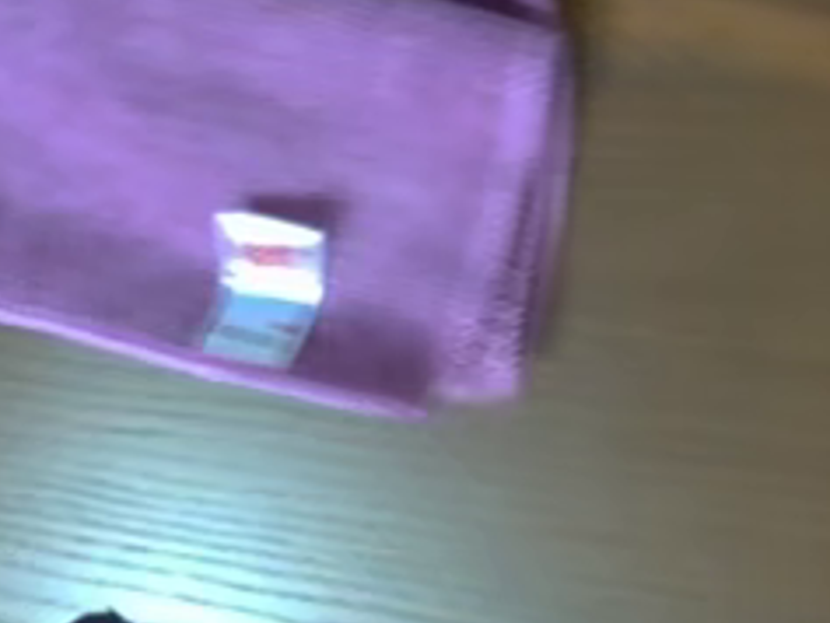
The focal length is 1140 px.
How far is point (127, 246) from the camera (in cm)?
28.2
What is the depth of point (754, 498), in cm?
26.7
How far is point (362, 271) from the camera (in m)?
0.276
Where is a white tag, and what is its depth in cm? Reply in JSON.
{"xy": [267, 250], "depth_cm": 27.8}
